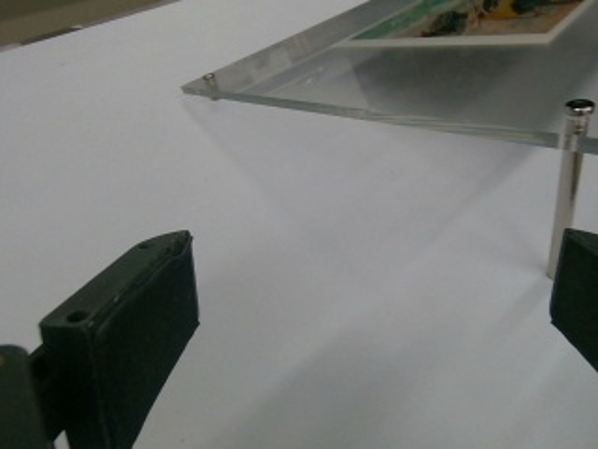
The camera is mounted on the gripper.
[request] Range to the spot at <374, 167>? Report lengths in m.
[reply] 0.206 meters.
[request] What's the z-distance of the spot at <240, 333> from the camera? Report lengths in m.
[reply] 0.149 meters.
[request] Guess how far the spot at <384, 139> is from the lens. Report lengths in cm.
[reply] 22.2 centimeters.
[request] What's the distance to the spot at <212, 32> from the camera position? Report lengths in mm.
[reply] 347 millimeters.
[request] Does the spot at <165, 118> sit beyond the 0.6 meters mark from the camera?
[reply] No.
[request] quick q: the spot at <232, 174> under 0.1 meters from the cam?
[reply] No.
